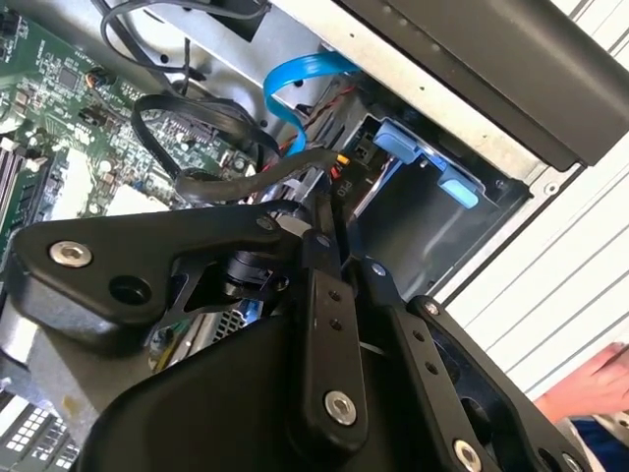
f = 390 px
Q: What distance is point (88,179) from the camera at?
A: 303 millimetres.
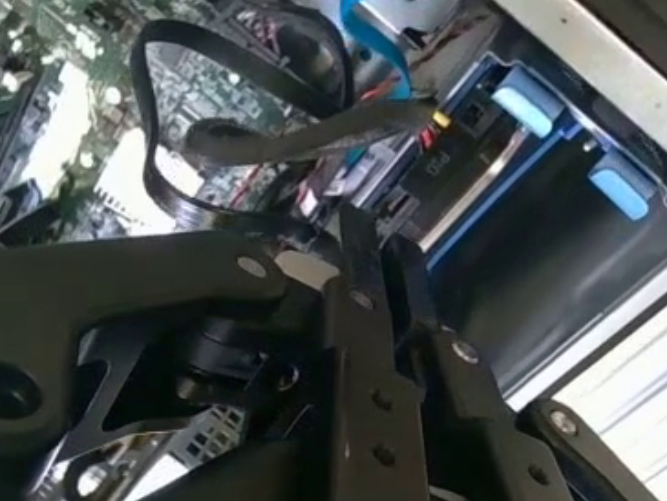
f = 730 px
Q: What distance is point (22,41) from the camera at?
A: 360 millimetres.
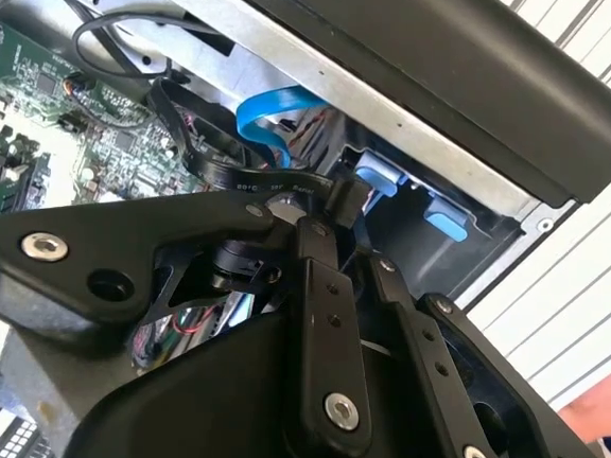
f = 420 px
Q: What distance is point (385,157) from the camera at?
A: 146 millimetres.
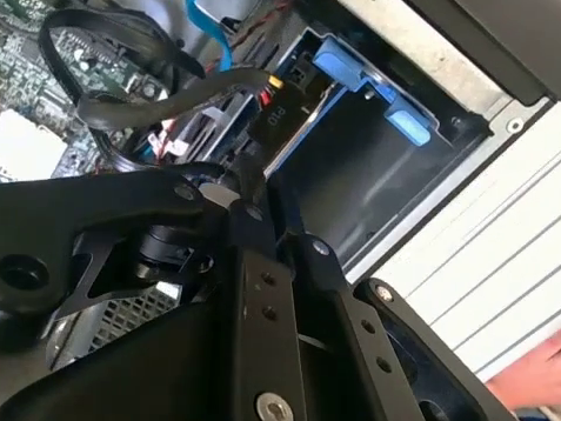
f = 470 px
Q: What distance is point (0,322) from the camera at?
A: 64 millimetres.
